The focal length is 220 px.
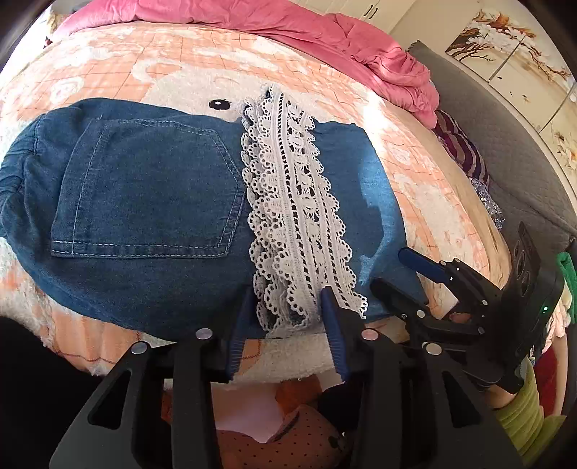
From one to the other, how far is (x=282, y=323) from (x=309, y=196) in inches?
3.40

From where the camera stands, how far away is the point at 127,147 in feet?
0.324

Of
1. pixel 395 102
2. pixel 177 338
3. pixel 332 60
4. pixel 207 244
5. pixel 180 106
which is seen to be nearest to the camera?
pixel 177 338

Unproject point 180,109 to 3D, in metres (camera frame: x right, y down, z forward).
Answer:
(-0.109, -0.132, 0.181)

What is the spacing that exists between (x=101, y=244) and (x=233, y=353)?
77mm

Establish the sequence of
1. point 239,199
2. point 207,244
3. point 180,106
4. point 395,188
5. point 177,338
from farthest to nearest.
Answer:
point 395,188 → point 180,106 → point 239,199 → point 207,244 → point 177,338

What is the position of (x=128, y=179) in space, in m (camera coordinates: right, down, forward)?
(-0.085, -0.032, 0.095)

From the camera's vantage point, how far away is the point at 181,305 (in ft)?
0.305

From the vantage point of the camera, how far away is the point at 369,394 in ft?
0.161

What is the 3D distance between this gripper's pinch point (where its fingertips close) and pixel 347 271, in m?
0.048

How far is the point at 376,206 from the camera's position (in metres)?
0.202

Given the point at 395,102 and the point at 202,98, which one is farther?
the point at 395,102

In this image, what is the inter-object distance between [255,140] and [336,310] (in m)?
0.134

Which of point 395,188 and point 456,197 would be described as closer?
point 395,188

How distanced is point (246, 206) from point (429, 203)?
321 mm

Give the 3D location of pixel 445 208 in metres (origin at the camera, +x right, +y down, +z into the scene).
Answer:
(0.311, -0.056, 0.348)

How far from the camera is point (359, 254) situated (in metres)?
0.167

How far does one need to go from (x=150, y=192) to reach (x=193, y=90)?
191 mm

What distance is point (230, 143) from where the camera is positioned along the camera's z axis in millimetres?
152

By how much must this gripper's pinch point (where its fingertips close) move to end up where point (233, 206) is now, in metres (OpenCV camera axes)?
(-0.033, -0.054, 0.005)

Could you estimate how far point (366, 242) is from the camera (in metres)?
0.176

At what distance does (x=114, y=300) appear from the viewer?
0.243 feet

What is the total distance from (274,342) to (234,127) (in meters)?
0.163

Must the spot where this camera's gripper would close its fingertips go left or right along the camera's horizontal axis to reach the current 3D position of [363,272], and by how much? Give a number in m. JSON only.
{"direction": "right", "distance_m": 0.060}

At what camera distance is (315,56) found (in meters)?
0.595

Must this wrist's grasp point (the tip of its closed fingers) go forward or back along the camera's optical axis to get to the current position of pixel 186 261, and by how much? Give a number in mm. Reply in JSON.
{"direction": "back", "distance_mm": 28}

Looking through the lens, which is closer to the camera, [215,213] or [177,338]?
[177,338]
